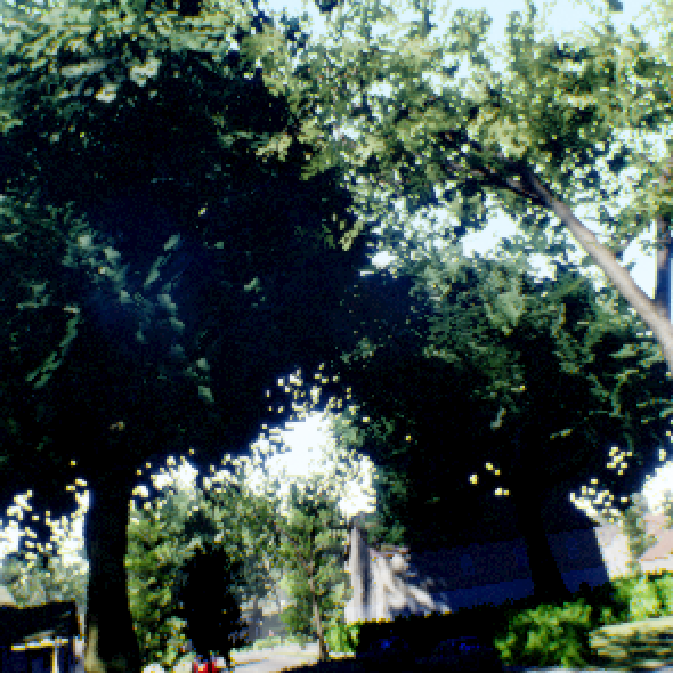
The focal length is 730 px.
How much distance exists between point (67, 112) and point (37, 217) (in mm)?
5582

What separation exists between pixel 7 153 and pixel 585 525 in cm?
6118

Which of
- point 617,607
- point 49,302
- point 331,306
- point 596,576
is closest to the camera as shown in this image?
point 49,302

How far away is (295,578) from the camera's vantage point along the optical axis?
261 ft

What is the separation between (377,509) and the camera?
63234 mm

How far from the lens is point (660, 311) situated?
19.6 m

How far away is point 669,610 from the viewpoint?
166 ft

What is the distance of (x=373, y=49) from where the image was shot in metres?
21.1

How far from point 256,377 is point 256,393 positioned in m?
0.89

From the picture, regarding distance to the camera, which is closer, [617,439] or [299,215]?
[299,215]

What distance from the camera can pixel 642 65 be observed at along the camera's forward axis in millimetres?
20498

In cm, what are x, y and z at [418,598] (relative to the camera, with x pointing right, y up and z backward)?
(637, -2141, -6301)

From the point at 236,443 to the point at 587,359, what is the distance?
31.0 m

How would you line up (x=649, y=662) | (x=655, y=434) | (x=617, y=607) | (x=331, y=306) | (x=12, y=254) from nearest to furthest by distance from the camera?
(x=12, y=254)
(x=649, y=662)
(x=331, y=306)
(x=617, y=607)
(x=655, y=434)

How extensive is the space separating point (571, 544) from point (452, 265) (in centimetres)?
3749

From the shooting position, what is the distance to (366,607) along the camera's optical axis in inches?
2689

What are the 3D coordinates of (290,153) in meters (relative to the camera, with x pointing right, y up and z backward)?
(-2.10, 7.95, -30.75)

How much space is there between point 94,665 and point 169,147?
65.1ft

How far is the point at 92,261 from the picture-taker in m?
19.6

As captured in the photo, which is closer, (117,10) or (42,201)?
(117,10)

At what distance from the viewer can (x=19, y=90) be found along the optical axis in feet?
66.6

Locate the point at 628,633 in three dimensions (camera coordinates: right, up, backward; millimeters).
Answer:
(15596, -15919, -42670)
